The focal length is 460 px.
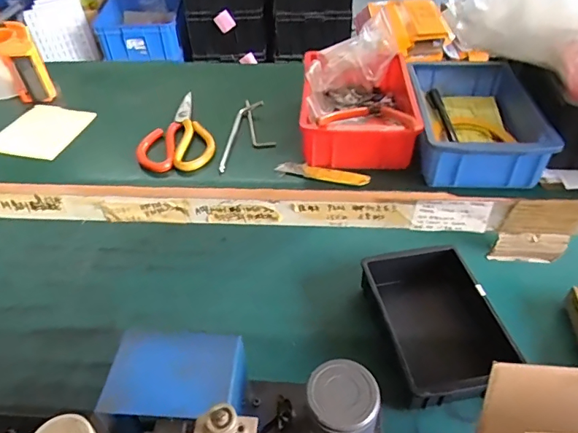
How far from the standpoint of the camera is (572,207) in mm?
494

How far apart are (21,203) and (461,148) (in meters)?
0.504

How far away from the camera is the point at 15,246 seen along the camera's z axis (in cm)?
109.6

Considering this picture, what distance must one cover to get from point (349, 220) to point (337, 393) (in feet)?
0.617

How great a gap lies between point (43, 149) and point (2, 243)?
0.665 metres

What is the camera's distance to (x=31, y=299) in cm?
97.0

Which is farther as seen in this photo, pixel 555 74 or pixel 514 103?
pixel 514 103

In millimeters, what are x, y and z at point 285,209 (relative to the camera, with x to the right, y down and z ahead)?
(-4, -8, 525)

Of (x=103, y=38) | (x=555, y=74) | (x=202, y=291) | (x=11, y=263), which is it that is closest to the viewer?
(x=555, y=74)

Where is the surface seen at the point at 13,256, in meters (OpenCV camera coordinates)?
(-0.642, 0.095, 1.070)

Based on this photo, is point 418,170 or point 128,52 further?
point 128,52

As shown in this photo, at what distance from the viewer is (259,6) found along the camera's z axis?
2478 millimetres

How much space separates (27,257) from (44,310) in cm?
18.2

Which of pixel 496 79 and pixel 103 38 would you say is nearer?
pixel 496 79

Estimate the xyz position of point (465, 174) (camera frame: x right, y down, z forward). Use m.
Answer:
(0.187, -0.045, 0.487)

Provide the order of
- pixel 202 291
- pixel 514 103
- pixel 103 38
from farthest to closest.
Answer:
pixel 103 38 → pixel 202 291 → pixel 514 103

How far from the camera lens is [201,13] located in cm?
243.6

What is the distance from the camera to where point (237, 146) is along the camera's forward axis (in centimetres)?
56.3

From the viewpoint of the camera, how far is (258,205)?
524mm

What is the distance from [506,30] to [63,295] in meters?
0.932

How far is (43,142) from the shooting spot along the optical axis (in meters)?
0.588

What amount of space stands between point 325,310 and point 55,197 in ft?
1.718

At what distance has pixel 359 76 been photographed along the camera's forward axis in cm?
59.3
